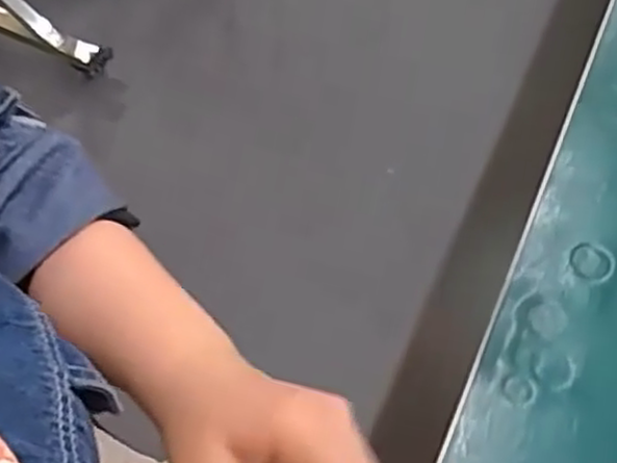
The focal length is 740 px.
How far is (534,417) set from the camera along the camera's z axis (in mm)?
366

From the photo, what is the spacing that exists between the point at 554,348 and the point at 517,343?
0.063ft

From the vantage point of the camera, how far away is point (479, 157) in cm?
185.3

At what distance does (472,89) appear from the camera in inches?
70.15

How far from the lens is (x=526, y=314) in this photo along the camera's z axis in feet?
1.289

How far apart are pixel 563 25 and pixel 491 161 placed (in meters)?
0.401

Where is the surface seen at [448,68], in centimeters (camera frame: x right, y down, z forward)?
(35.1, -40.3, 179.1)

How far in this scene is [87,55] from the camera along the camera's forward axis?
55.08 inches

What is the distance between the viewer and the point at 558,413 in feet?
1.205

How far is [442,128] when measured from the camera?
1.866 m

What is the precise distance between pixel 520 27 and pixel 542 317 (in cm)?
139.2

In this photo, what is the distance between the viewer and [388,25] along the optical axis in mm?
1809

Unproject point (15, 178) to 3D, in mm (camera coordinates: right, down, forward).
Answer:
(-135, -25, 358)

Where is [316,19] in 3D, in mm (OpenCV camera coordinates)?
(28, -539, 1871)

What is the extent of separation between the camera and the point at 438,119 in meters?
1.857
